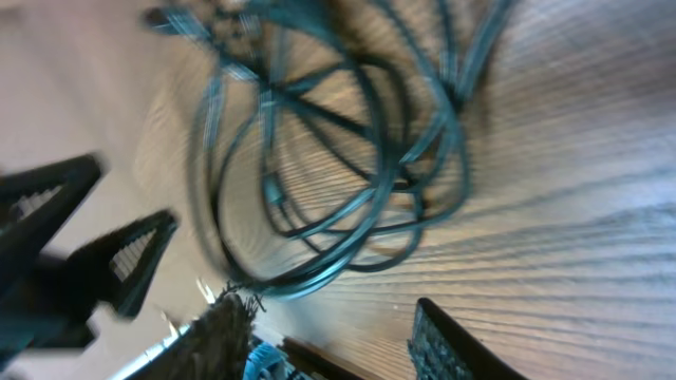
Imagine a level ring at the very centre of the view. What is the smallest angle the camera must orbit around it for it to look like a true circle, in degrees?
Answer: 57
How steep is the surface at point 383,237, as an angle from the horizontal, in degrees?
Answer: 0
